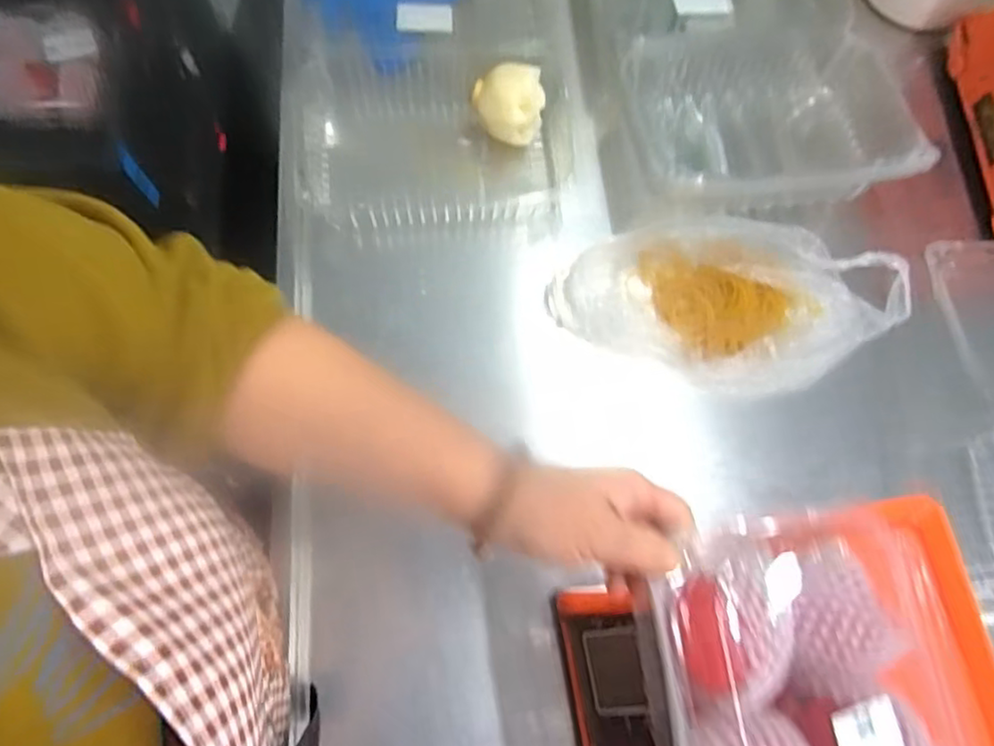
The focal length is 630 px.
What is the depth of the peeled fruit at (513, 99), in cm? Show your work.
Edges: (513, 62), (513, 147)
Actual size ≈ 8.6 cm
Size in pixels = 147 - 62 = 85 px
Distance = focal length * actual size / size in pixels = 630 * 8.6 / 85 = 63.7 cm
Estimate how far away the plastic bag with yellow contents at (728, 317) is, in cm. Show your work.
Edges: (574, 259), (876, 338)
Actual size ≈ 30.0 cm
Size in pixels = sqrt((876 - 574)^2 + (338 - 259)^2) = 312 px
Distance = focal length * actual size / size in pixels = 630 * 30.0 / 312 = 60.6 cm
